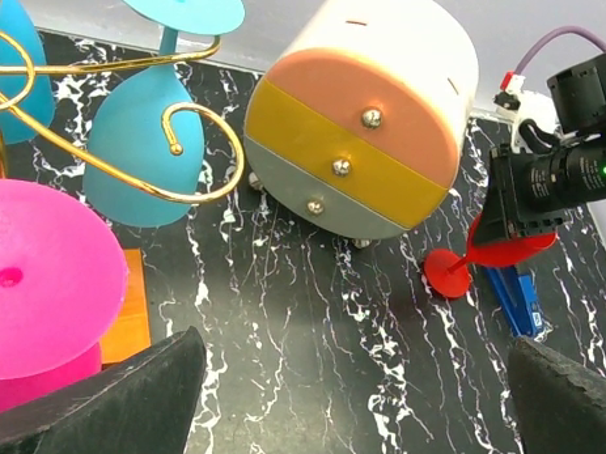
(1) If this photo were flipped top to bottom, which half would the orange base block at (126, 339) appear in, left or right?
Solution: Left.
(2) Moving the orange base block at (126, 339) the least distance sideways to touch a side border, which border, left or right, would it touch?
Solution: Left.
